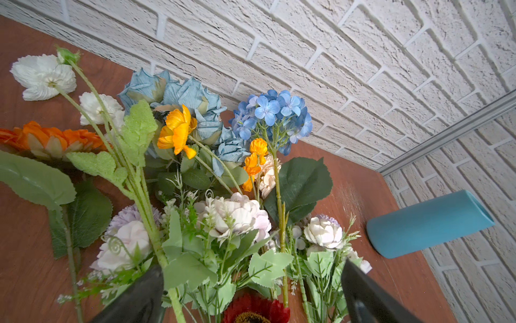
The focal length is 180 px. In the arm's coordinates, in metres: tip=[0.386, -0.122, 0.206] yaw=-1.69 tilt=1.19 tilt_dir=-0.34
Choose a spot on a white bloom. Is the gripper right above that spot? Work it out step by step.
White bloom: at (38, 72)
Where the gripper would land: (183, 302)
Offset right in the picture ≈ -0.247 m
Offset up in the picture ≈ 0.232 m
Picture right, in the arm's axes = (cos(yaw), sin(yaw)) = (cos(-1.69), sin(-1.69)) = (-0.119, -0.993)
Picture up, in the arm's axes = (-sin(yaw), cos(yaw)) = (0.993, -0.119)
Move = offset right · picture right + offset up · picture up = -0.247 · (-0.119, -0.993) + 0.232 · (0.993, -0.119) = (0.260, 0.218) m
Target = tip + move = (0.386, -0.122) + (0.260, 0.218) = (0.646, 0.096) m
Length of the move = √(0.260² + 0.218²) = 0.339 m
Lined up (within 0.02 m)? 0.339 ≥ 0.02, so no
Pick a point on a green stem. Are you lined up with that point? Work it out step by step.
Green stem: at (72, 270)
Where the gripper would land: (183, 302)
Offset right in the picture ≈ -0.115 m
Offset up in the picture ≈ 0.022 m
Picture right, in the arm's axes = (cos(yaw), sin(yaw)) = (cos(-1.69), sin(-1.69)) = (-0.119, -0.993)
Picture up, in the arm's axes = (-sin(yaw), cos(yaw)) = (0.993, -0.119)
Move = offset right · picture right + offset up · picture up = -0.115 · (-0.119, -0.993) + 0.022 · (0.993, -0.119) = (0.036, 0.112) m
Target = tip + move = (0.386, -0.122) + (0.036, 0.112) = (0.422, -0.010) m
Length of the move = √(0.036² + 0.112²) = 0.118 m
Lined up (within 0.02 m)? 0.118 ≥ 0.02, so no
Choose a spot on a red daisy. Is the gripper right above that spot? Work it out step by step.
Red daisy: at (251, 308)
Where the gripper would land: (183, 302)
Offset right in the picture ≈ 0.097 m
Offset up in the picture ≈ -0.004 m
Picture right, in the arm's axes = (cos(yaw), sin(yaw)) = (cos(-1.69), sin(-1.69)) = (-0.119, -0.993)
Picture up, in the arm's axes = (-sin(yaw), cos(yaw)) = (0.993, -0.119)
Move = offset right · picture right + offset up · picture up = 0.097 · (-0.119, -0.993) + (-0.004) · (0.993, -0.119) = (-0.016, -0.096) m
Target = tip + move = (0.386, -0.122) + (-0.016, -0.096) = (0.370, -0.218) m
Length of the move = √((-0.016)² + (-0.096)²) = 0.097 m
Lined up (within 0.02 m)? 0.097 ≥ 0.02, so no
